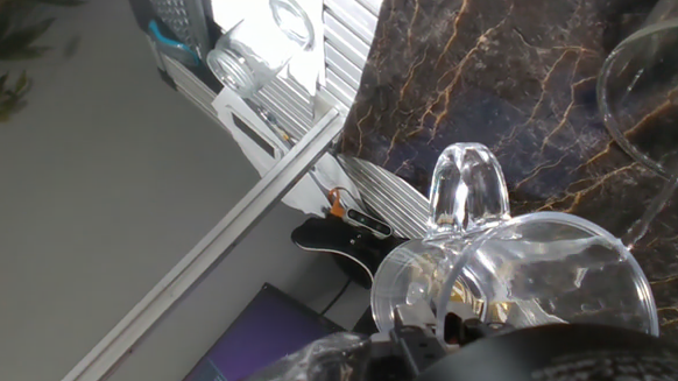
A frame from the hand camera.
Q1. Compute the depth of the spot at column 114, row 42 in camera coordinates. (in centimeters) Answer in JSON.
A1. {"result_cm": 144.5}

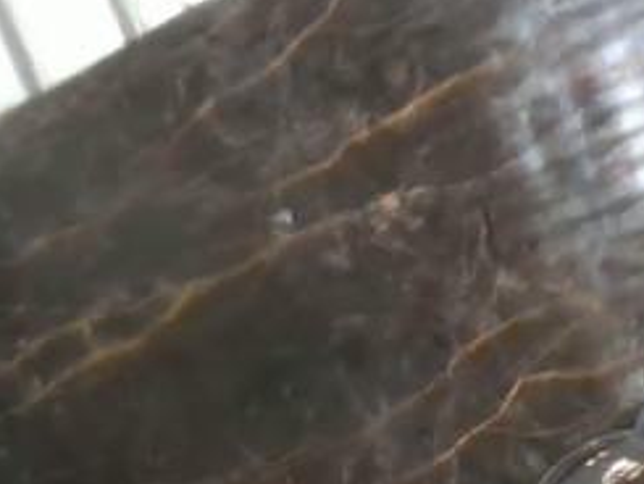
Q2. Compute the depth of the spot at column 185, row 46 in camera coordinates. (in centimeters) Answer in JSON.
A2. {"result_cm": 43.2}

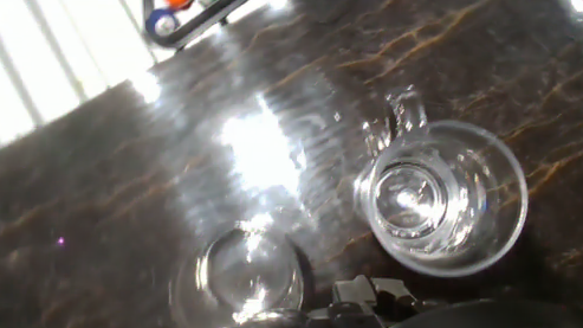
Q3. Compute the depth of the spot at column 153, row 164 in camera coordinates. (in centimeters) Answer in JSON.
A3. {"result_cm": 45.2}

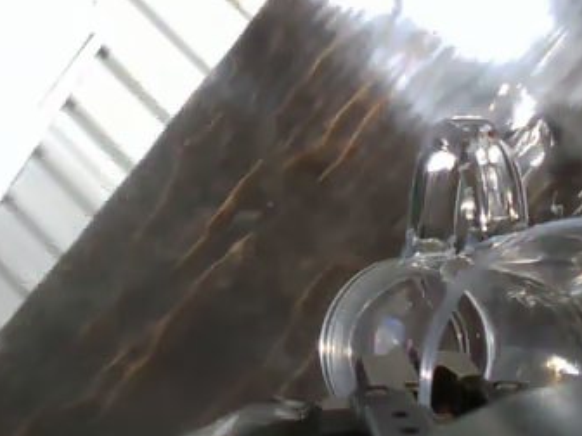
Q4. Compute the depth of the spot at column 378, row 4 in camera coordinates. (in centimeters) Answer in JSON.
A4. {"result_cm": 46.5}

